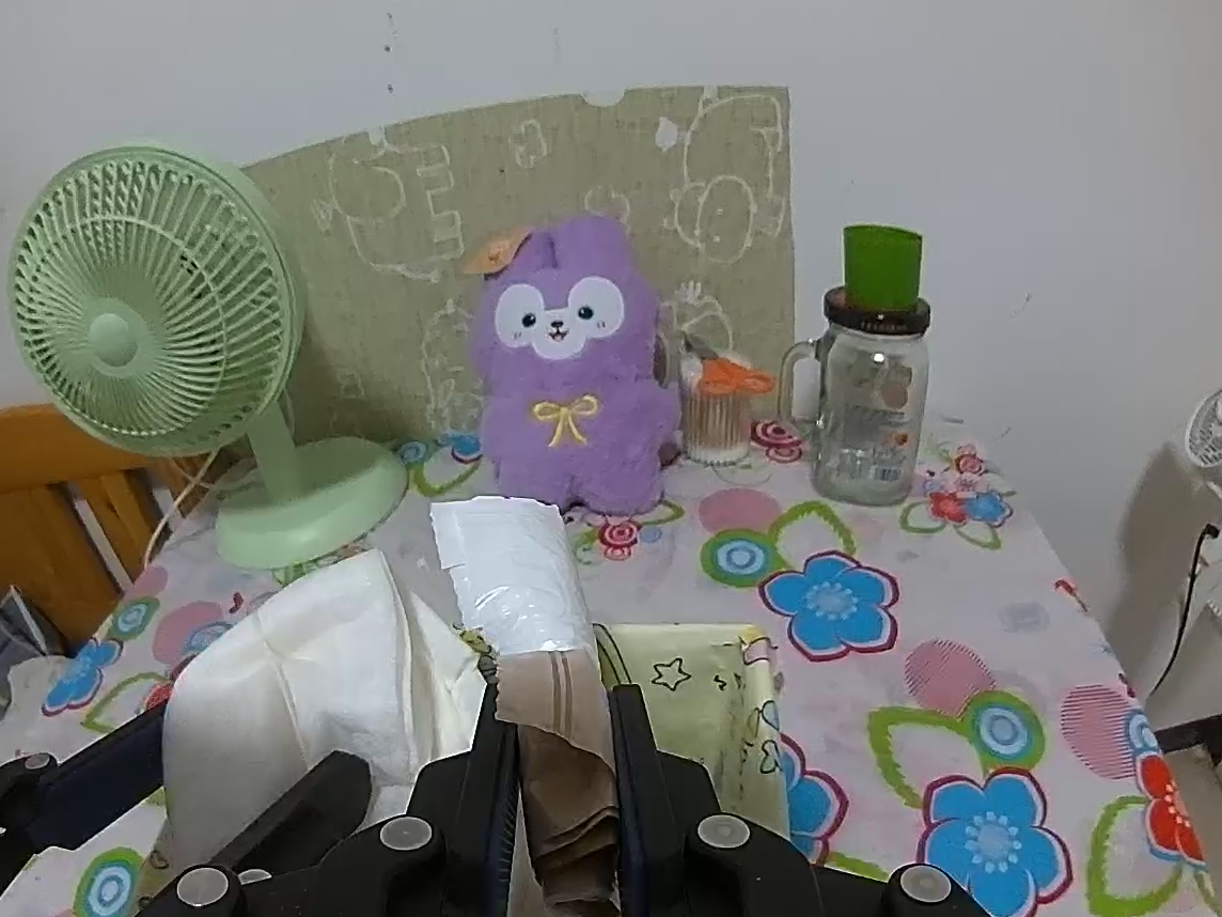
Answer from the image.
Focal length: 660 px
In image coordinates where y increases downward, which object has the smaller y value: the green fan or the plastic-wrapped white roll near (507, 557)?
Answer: The green fan
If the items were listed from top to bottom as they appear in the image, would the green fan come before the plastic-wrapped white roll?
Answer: Yes
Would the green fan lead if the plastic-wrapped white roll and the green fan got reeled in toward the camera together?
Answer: No
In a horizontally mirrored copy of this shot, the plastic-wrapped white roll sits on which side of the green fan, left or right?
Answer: Left
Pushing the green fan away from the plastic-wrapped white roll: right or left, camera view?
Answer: Left
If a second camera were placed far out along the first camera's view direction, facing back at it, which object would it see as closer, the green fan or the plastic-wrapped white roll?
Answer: The green fan
